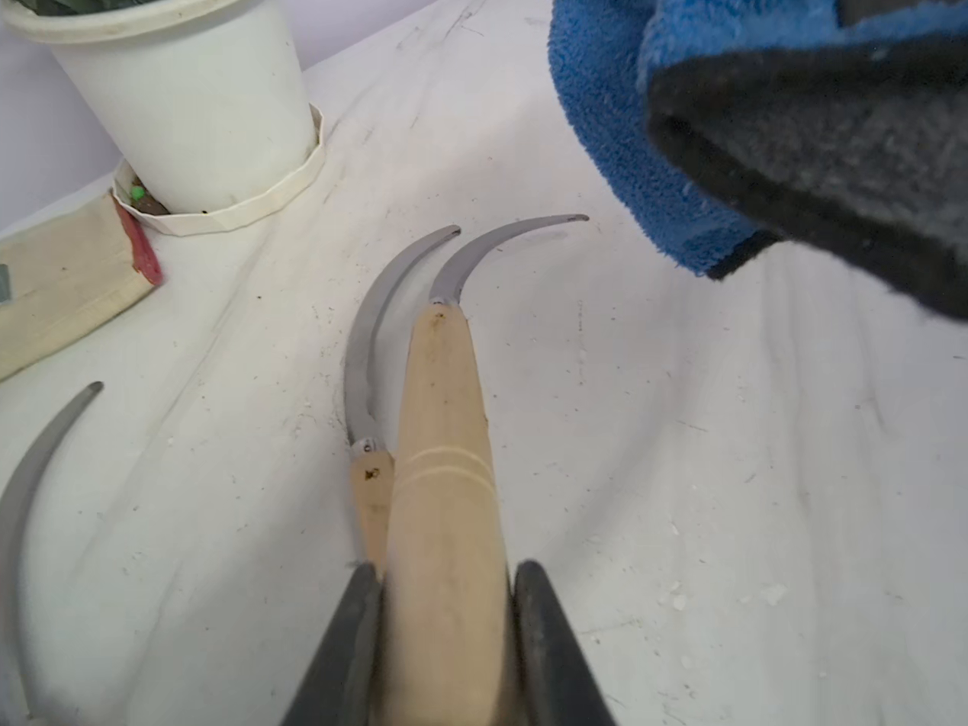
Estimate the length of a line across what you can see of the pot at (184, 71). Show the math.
True size ≈ 13.3 cm
Edges: (149, 3), (194, 212)
Size in pixels = √((194 − 149)² + (212 − 3)²) = 214 px
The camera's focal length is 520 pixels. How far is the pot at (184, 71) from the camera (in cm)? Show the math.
Distance from the camera = focal length × true size / size in pixels = 520 × 13.3 / 214 = 32.3 cm
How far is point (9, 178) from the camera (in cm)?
41.4
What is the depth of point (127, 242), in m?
0.358
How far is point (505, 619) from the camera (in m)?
0.080
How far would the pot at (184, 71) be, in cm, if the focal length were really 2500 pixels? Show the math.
Distance from the camera = focal length × true size / size in pixels = 2500 × 13.3 / 214 = 155.4 cm
